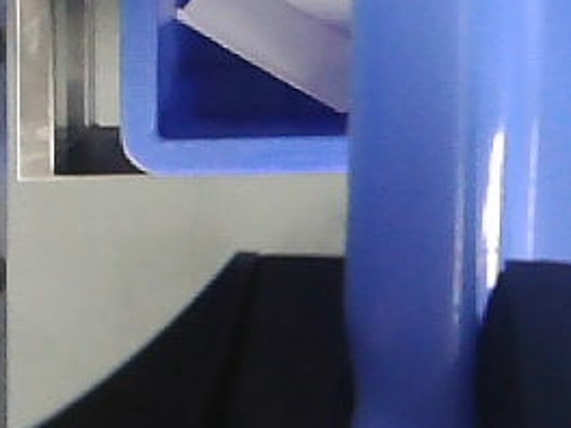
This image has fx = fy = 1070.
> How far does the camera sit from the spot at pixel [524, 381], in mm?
approx. 88 millimeters
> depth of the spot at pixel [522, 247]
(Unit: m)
approx. 0.172 meters
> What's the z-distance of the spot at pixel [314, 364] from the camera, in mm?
approx. 93 millimeters
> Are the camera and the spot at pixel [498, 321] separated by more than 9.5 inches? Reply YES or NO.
NO
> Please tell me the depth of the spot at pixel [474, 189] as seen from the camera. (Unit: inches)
approx. 4.0 inches
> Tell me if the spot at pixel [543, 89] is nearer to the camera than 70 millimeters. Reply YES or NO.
NO
